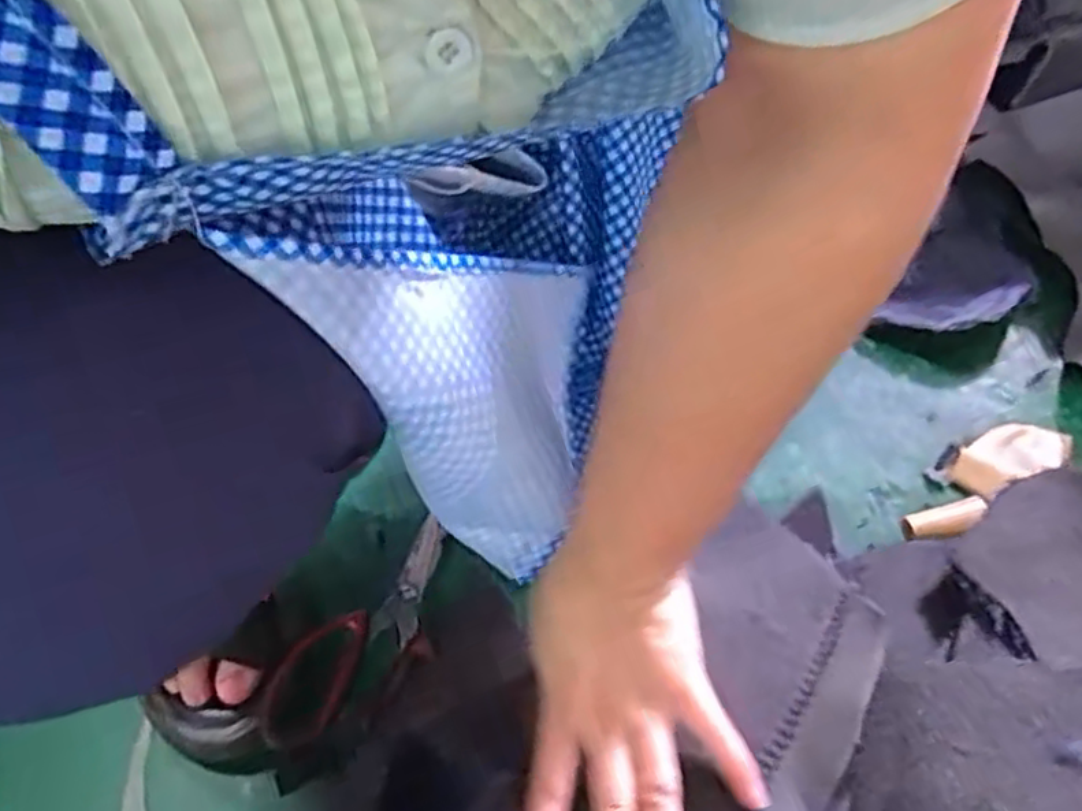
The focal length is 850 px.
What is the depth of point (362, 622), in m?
0.51
